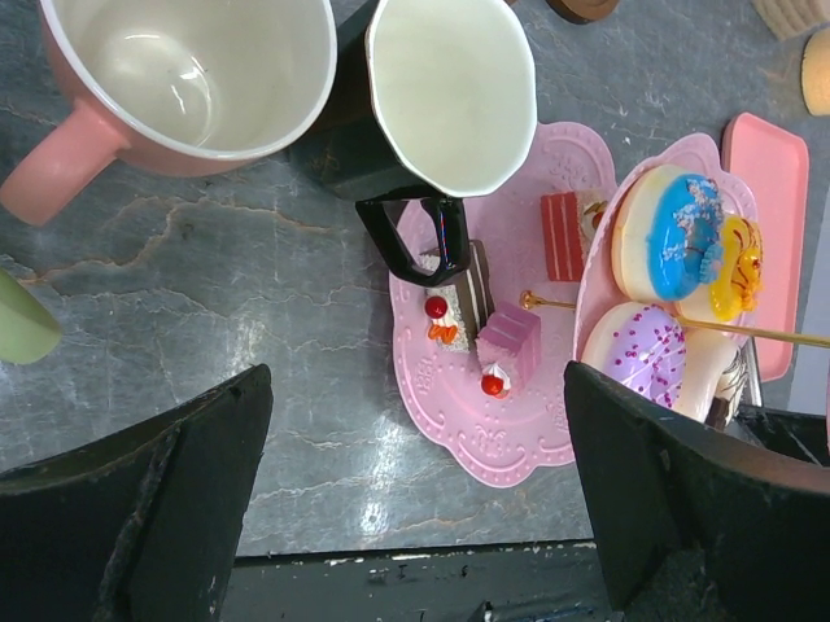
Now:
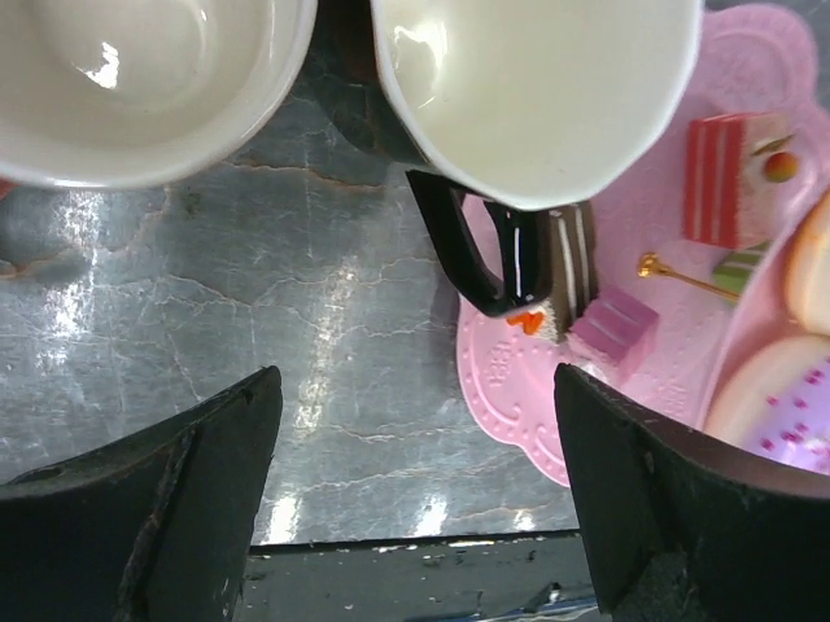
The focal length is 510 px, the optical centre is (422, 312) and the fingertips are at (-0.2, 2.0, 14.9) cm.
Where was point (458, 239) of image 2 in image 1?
[396, 248]
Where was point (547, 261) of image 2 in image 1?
[465, 248]
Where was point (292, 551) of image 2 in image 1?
[250, 563]
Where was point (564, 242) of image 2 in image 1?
[467, 270]
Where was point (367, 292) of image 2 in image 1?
[319, 312]
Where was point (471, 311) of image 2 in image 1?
[401, 326]
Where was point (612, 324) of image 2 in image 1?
[508, 327]
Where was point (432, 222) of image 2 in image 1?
[378, 238]
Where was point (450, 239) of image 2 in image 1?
[390, 247]
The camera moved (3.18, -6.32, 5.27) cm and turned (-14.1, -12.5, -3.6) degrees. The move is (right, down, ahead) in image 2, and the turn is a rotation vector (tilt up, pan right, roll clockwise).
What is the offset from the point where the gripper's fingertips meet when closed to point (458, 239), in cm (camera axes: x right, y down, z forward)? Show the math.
Match in image 1: (396, 248)
Lens distortion: small
Corrected for the turn = (396, 248) rotated by (14.1, 12.5, 3.6) degrees = (519, 113)
Parallax in y = 113 - 239 = -126 px
Pixels from centre = 113 - 312 = -199 px
Depth = (focal length * move down - pixels from centre * move ahead) / parallax = (510 * (-6.32) - (-199) * 5.27) / (-126) = (-3223.2 - (-1048.73)) / (-126) = -2174.47 / (-126) = 17.3 cm
Right of the camera = (x - centre x) * depth / focal length = (458 - 422) * 17.3 / 510 = 1.2 cm
Down from the camera = (y - centre y) * depth / focal length = (239 - 312) * 17.3 / 510 = -2.5 cm
From the fingertips = (right, down, depth) - fingertips = (1.2, -2.5, 17.3) - (-0.2, 2.0, 14.9) = (1.4, -4.5, 2.4) cm
Would closing now pinch that exact spot? no
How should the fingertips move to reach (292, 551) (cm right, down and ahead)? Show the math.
Match in image 1: (250, 563)
Lens distortion: small
Corrected for the turn = (250, 563) rotated by (14.1, 12.5, 3.6) degrees = (366, 407)
Parallax in y = 407 - 551 = -144 px
Pixels from centre = 407 - 312 = 95 px
Depth = (focal length * move down - pixels from centre * move ahead) / parallax = (510 * (-6.32) - 95 * 5.27) / (-144) = (-3223.2 - 500.65) / (-144) = -3723.85 / (-144) = 25.9 cm
Right of the camera ~ -6.7 cm
Down from the camera ~ 12.2 cm
From the fingertips = (right, down, depth) - fingertips = (-6.7, 12.2, 25.9) - (-0.2, 2.0, 14.9) = (-6.5, 10.2, 11.0) cm
Would closing now pinch that exact spot? no
